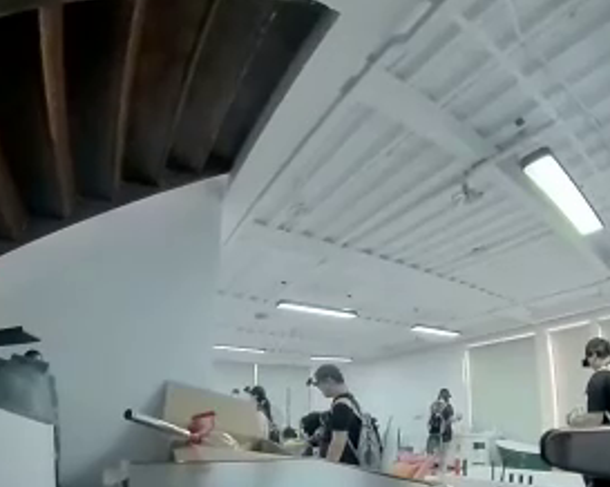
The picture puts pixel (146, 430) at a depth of 1.43 meters.
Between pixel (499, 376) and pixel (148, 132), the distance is 6.49 meters.
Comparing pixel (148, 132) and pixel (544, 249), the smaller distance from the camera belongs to pixel (148, 132).
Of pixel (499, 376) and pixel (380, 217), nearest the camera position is pixel (380, 217).
